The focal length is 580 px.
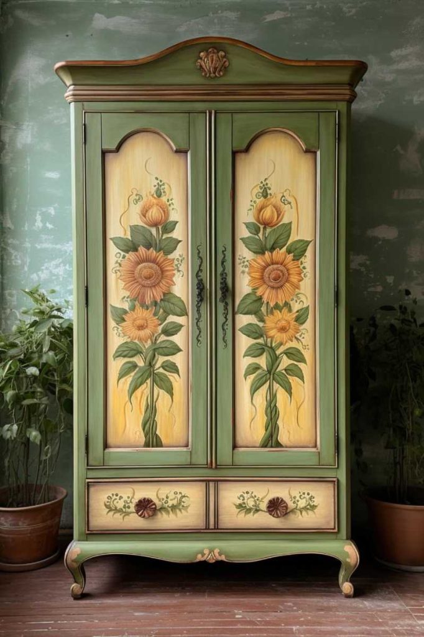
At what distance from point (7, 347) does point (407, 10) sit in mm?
2761

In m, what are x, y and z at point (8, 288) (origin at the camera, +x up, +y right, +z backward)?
(0.17, -1.13, -3.24)

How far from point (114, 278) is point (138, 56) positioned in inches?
55.7

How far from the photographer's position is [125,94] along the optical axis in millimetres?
2480

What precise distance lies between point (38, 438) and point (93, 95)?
1544 mm

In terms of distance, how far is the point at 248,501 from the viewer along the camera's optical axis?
2.53m

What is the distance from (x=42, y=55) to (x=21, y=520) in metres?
2.44

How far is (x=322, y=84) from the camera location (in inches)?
97.4

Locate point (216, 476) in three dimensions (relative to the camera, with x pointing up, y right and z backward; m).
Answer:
(-0.68, 0.02, -2.53)

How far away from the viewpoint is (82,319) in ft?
8.29

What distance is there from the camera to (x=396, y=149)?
3.19 meters

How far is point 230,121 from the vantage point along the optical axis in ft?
8.16

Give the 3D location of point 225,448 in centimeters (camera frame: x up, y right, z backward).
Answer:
(-56, 6, -253)

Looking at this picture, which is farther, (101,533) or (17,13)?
(17,13)

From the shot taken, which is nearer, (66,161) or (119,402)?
(119,402)

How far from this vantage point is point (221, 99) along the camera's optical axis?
8.14 ft

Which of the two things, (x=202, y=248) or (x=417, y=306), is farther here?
(x=417, y=306)

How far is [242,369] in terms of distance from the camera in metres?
2.55

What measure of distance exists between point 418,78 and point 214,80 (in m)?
1.34

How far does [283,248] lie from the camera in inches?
99.4

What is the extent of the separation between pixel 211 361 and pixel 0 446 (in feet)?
4.82
